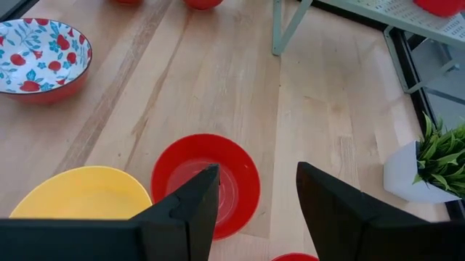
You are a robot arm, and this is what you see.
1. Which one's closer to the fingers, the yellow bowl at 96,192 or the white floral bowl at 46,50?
the yellow bowl
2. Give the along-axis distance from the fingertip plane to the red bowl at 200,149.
17.2cm
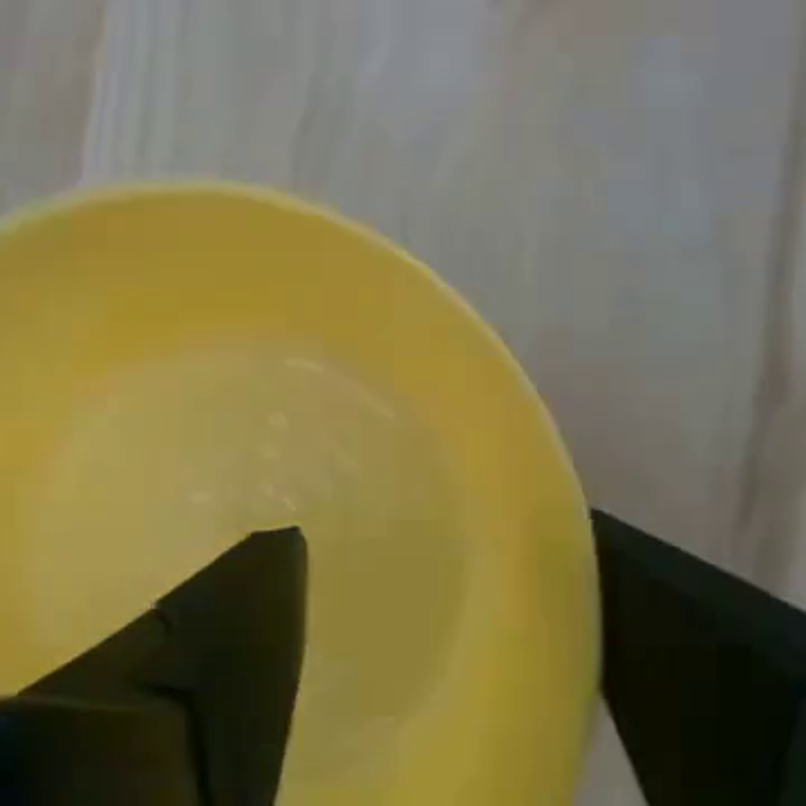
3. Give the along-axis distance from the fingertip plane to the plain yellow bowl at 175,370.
2.7cm
